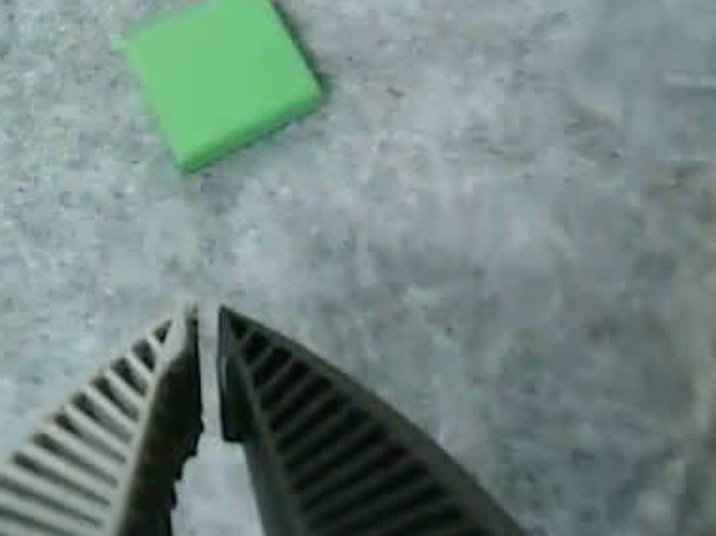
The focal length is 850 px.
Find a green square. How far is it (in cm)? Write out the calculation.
Position in the image: (220, 72)
Endpoints: (149, 108), (297, 35)
Size in the image = sqrt((297 - 149)^2 + (108 - 35)^2) = 165 px
Real size: about 3.7 cm
Depth = focal length * real size / size in the image = 850 * 3.7 / 165 = 19.1 cm
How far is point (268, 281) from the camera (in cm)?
18.6
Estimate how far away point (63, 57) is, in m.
0.209
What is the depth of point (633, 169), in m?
0.182
